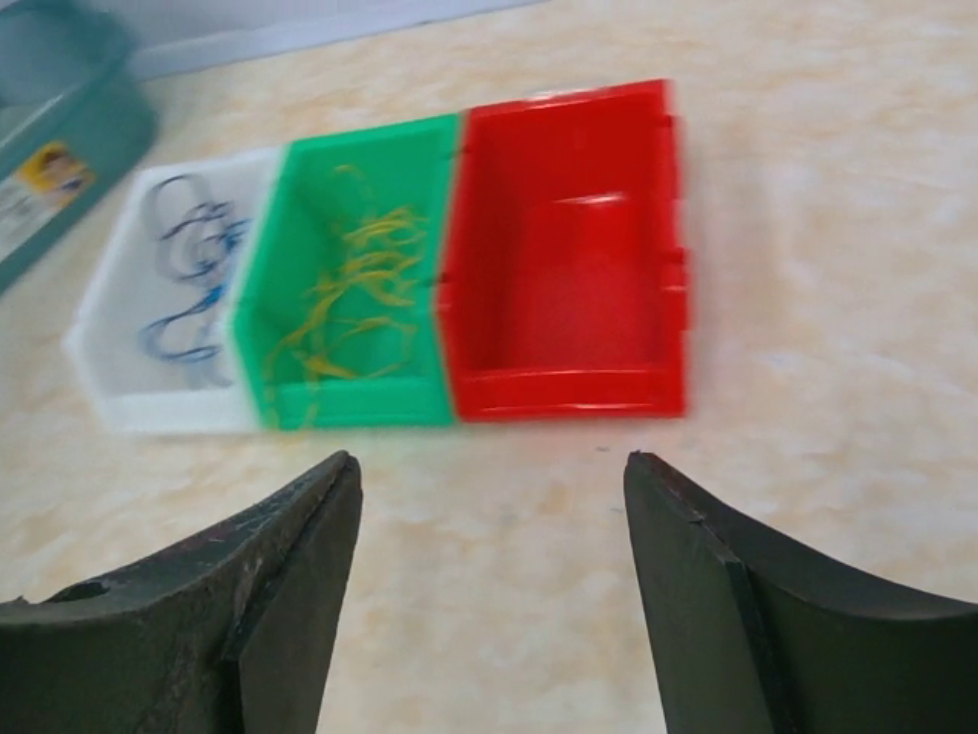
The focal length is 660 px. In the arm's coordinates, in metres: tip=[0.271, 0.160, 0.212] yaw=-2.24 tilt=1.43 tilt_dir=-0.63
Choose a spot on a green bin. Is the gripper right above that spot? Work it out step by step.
Green bin: pixel (323, 401)
Going straight down, the gripper lands at: (623, 626)
Error right in the picture ≈ -0.150 m
Error up in the picture ≈ 0.119 m
Picture right, in the arm's axes = (cos(yaw), sin(yaw)) = (cos(-2.24), sin(-2.24)) = (-0.620, -0.784)
Picture up, in the arm's axes = (-sin(yaw), cos(yaw)) = (0.784, -0.620)
Move = error right × picture right + error up × picture up = -0.150 × (-0.620, -0.784) + 0.119 × (0.784, -0.620) = (0.186, 0.044) m
Target = tip + move = (0.271, 0.160) + (0.186, 0.044) = (0.457, 0.204) m
Length of the move = √(0.186² + 0.044²) = 0.191 m
Lined up (within 0.02 m)? 0.191 ≥ 0.02, so no
